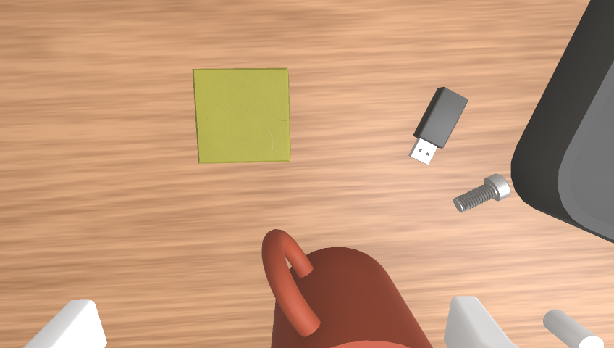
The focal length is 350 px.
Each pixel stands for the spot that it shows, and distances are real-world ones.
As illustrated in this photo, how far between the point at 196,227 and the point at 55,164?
90mm

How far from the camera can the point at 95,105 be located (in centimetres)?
20.3

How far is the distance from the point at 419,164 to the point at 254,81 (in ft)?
0.38

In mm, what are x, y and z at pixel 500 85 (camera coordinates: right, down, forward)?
(116, -53, 210)

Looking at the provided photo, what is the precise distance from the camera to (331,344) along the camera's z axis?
0.13 metres

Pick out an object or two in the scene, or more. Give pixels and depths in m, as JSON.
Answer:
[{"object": "plug", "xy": [437, 123], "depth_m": 0.202}, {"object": "block", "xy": [242, 114], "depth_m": 0.164}, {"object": "mug", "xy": [335, 298], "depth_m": 0.160}, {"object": "bolt", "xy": [484, 193], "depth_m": 0.208}, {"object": "cap", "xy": [570, 330], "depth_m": 0.214}]

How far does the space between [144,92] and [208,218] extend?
3.27 inches

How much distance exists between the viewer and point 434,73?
0.21 metres

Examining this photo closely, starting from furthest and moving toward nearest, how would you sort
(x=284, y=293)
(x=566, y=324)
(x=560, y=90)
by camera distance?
(x=566, y=324)
(x=560, y=90)
(x=284, y=293)

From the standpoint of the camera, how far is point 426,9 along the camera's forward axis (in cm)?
20.2

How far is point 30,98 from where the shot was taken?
201mm

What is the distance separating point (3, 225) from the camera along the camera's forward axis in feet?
0.69

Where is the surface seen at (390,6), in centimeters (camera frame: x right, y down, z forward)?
(4.8, -9.6, 20.1)

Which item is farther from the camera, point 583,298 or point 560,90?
point 583,298

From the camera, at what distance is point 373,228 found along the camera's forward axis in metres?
0.22

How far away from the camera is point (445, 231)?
0.732 feet

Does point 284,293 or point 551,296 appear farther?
point 551,296

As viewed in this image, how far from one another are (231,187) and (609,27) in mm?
223
